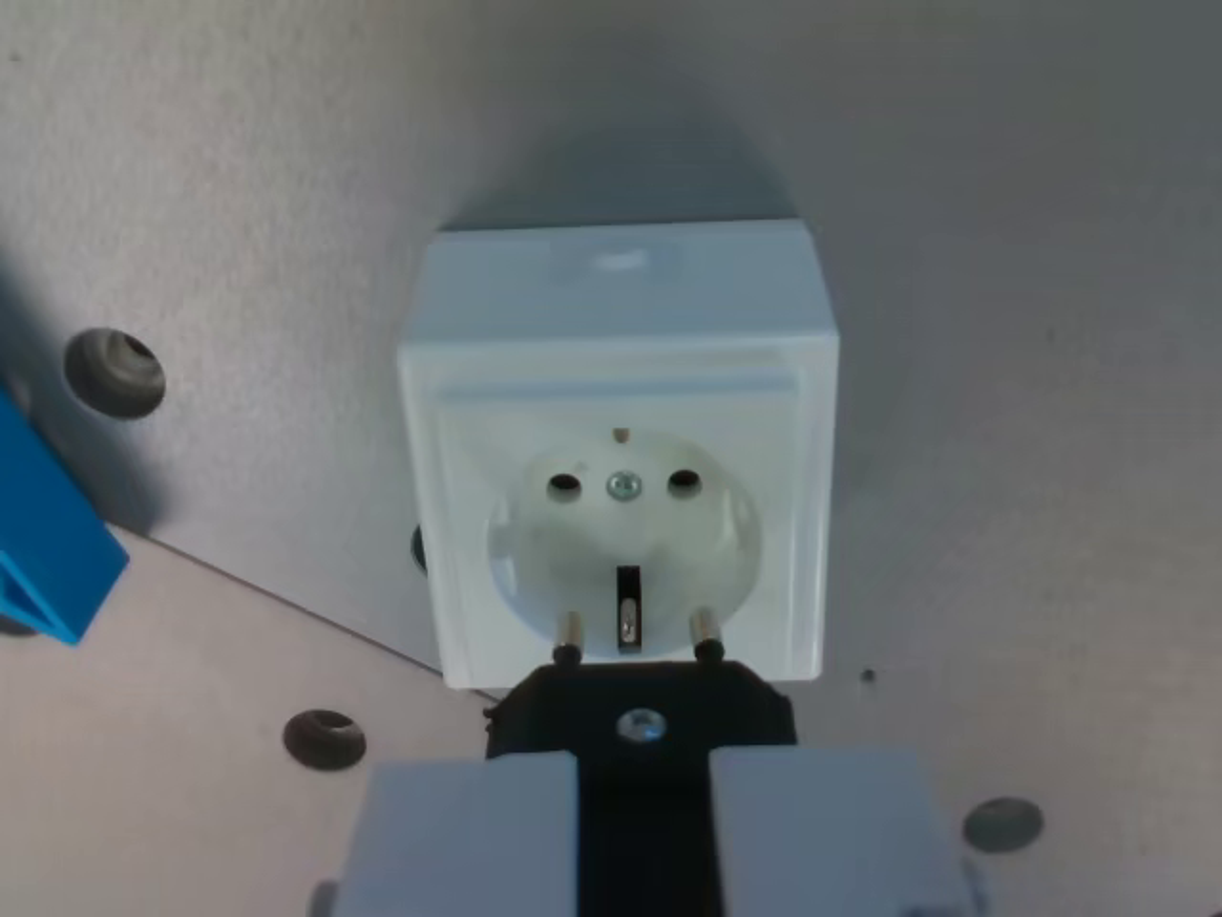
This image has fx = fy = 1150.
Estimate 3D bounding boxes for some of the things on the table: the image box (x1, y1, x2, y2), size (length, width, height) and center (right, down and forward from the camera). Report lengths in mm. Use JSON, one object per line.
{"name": "white power socket", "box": [399, 220, 838, 688], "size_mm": [59, 58, 52], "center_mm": [2, -3, 188]}

